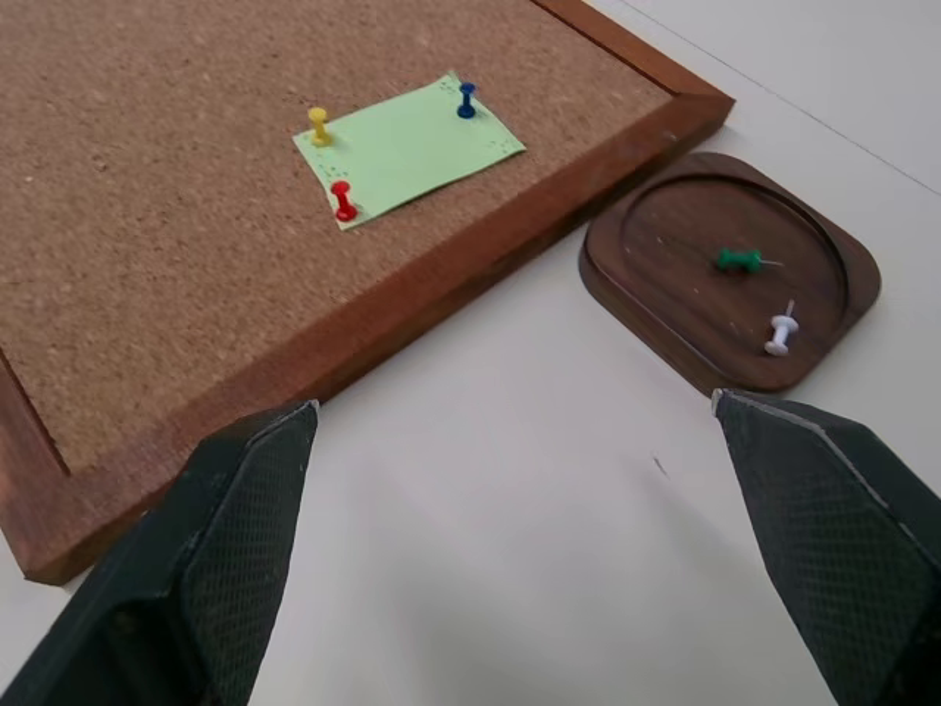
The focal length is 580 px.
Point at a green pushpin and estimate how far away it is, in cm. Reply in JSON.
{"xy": [735, 262], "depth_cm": 20.4}
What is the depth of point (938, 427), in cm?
19.1
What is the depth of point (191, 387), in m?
0.169
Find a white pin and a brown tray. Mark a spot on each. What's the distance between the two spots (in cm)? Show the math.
White pin: at (780, 334), depth ≈ 19.0 cm
Brown tray: at (693, 309), depth ≈ 19.7 cm
Gap across the image ≈ 2.8 cm
Depth gap = 19.7 - 19.0 = 0.7 cm
Straight-line distance = √(gap across the image² + depth gap²) = √(2.8² + 0.7²) = 2.9 cm
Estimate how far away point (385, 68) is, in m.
0.247
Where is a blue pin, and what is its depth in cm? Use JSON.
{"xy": [466, 99], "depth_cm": 23.0}
